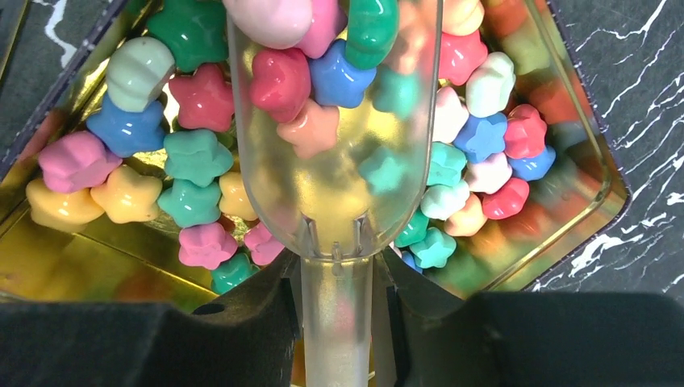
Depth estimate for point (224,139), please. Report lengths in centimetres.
12.7
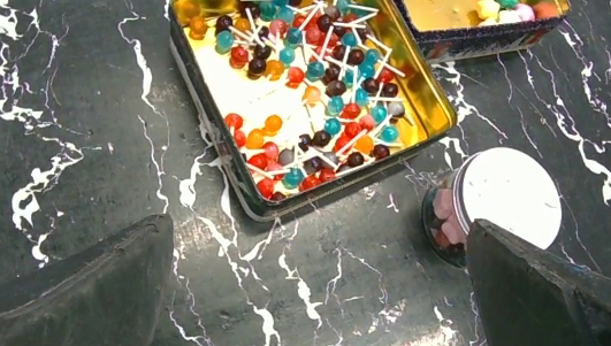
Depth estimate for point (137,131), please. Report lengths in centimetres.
37.1
